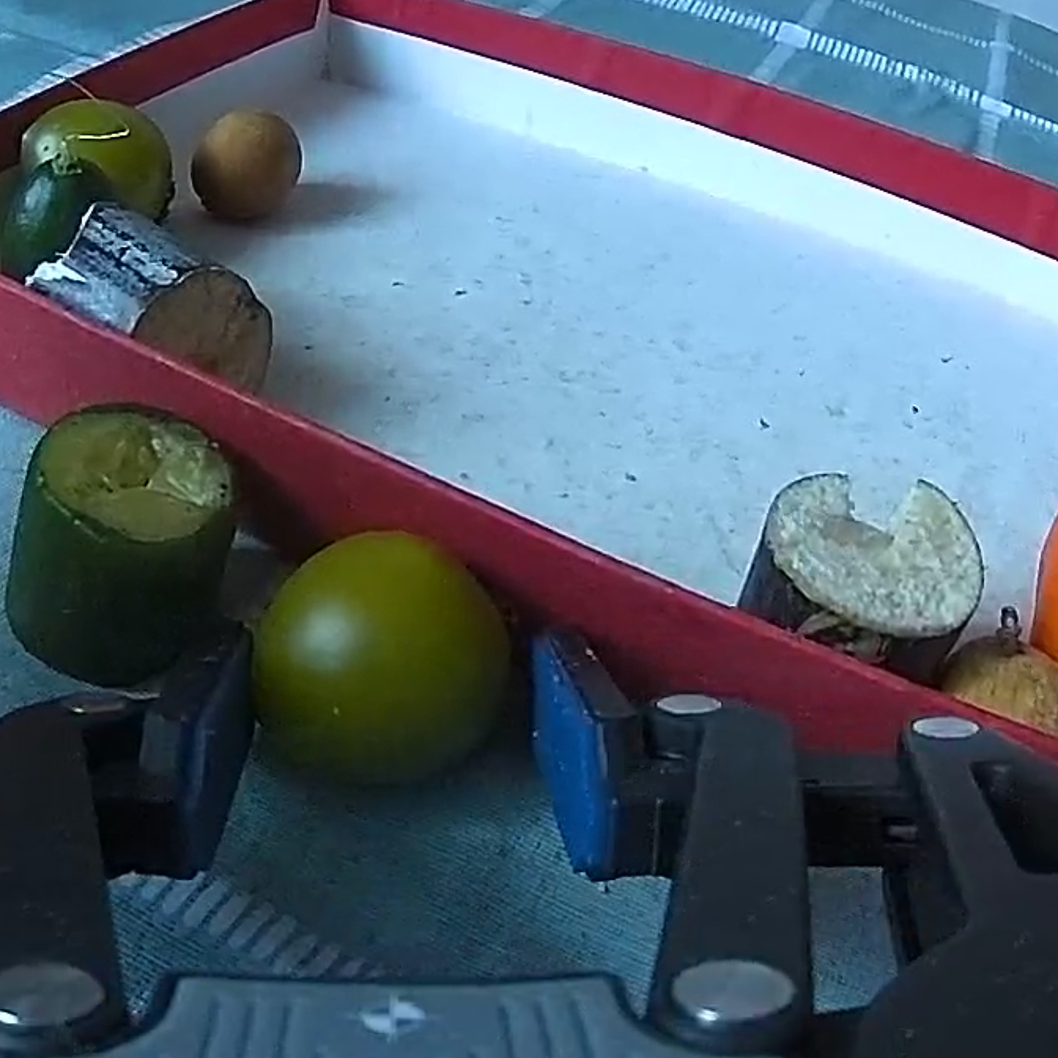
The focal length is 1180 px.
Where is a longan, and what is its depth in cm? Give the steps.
Position in the image: (246, 164)
Edge pixels: (246, 109), (246, 224)
Apparent size = 224 − 109 = 115 px
True size ≈ 2.7 cm
Distance = focal length × true size ÷ apparent size = 1180 × 2.7 ÷ 115 = 27.7 cm
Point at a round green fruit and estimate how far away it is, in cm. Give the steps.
Position in the image: (383, 657)
Edge pixels: (382, 531), (382, 784)
Apparent size = 784 − 531 = 253 px
True size ≈ 3.3 cm
Distance = focal length × true size ÷ apparent size = 1180 × 3.3 ÷ 253 = 15.4 cm
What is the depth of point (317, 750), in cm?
14.5
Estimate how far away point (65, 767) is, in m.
0.081
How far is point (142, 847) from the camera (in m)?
0.090
